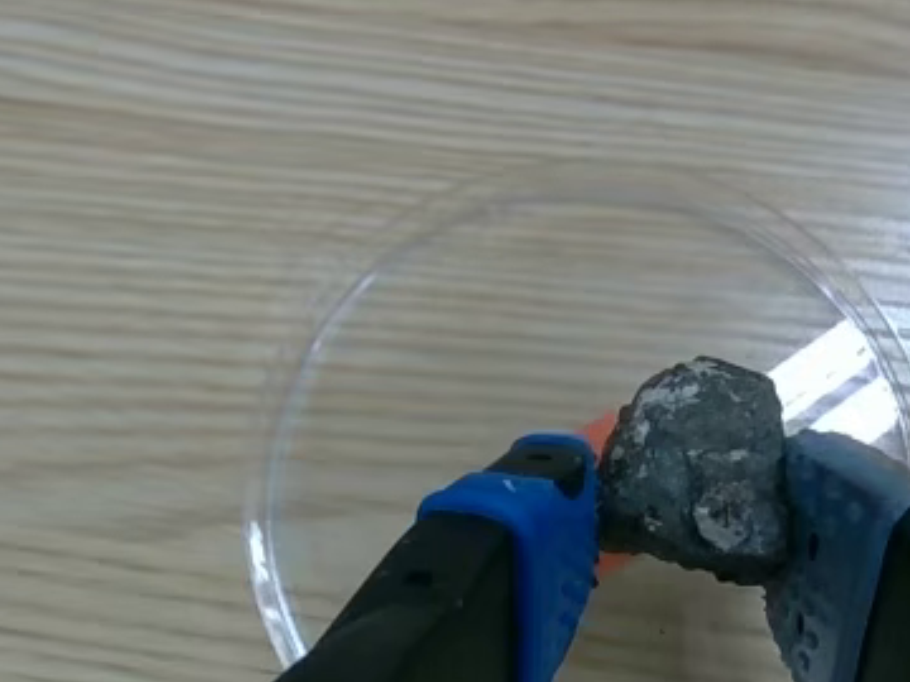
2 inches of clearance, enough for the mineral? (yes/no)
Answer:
Yes.
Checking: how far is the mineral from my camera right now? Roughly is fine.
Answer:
5 inches.
